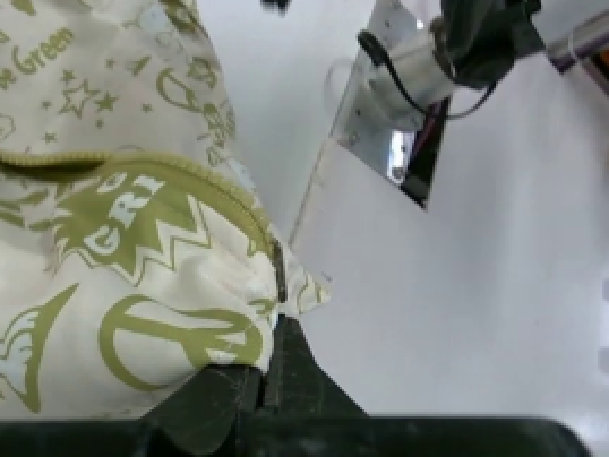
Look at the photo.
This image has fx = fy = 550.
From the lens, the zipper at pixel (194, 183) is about 14.4 cm away.
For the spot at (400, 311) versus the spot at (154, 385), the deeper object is the spot at (400, 311).
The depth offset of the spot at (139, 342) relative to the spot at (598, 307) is -60.1 cm.
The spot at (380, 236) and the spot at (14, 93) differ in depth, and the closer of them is the spot at (14, 93).
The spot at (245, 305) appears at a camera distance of 13.0 cm.
